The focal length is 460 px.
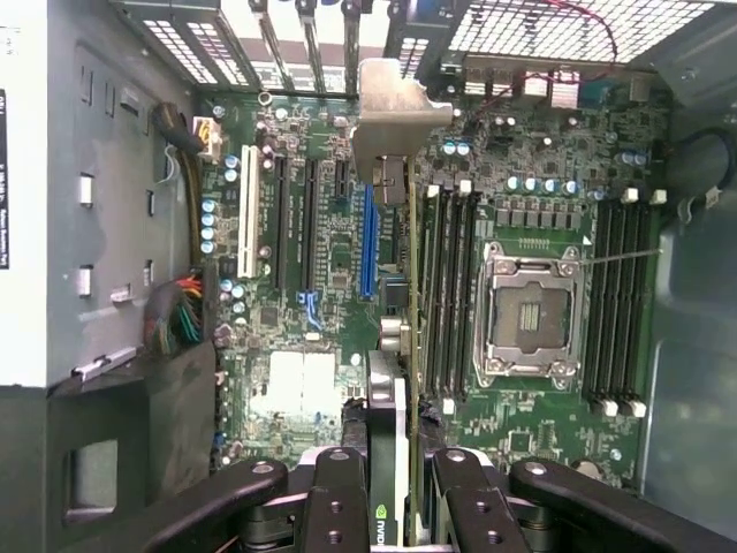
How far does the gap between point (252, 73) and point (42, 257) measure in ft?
0.54

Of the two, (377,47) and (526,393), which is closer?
(377,47)

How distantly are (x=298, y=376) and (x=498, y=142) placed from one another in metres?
0.21

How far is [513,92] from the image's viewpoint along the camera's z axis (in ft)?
0.97

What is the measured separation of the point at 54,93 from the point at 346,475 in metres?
0.17

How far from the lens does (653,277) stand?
1.063 ft

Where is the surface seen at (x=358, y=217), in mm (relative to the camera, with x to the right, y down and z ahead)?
(-6, -44, 313)

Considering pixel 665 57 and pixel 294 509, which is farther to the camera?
pixel 665 57

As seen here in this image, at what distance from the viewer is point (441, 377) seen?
0.32 m

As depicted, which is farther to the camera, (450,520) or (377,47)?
(377,47)

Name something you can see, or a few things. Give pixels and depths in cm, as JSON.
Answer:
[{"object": "green motherboard", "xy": [310, 230], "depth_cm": 30.6}]

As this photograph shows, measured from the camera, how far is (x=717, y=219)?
10.82 inches

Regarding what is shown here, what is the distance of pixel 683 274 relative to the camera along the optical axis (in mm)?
300

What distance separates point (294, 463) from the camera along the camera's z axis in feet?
1.06

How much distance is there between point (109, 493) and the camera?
0.19 m

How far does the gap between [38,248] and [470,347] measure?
25.6 cm

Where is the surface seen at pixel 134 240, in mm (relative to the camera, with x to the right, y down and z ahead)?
(-121, -22, 233)

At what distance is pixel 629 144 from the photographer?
0.32 m
